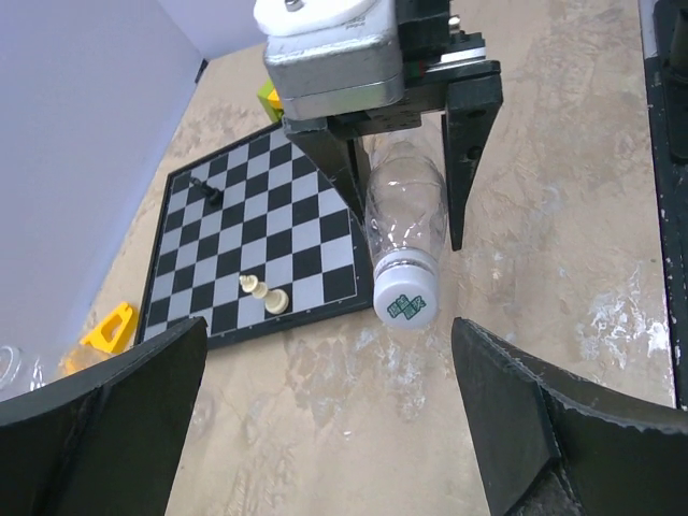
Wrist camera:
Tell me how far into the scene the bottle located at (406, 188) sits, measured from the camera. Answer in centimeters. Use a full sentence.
The bottle located at (406, 188) has a depth from the camera of 22.2cm.
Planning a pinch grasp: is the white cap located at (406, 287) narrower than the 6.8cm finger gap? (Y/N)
Y
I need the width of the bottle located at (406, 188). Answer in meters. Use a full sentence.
The span of the bottle located at (406, 188) from edge to edge is 0.040m.
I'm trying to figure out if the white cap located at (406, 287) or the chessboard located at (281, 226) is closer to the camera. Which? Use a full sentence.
Out of the white cap located at (406, 287) and the chessboard located at (281, 226), closest to the camera is the white cap.
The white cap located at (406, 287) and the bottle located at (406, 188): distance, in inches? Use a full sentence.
The vector from the white cap located at (406, 287) to the bottle located at (406, 188) has a length of 2.4in.
